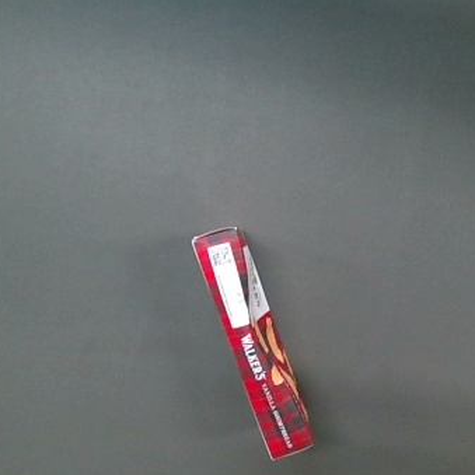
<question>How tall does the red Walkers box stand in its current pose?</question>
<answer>0.107 m</answer>
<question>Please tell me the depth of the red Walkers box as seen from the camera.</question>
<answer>0.470 m</answer>
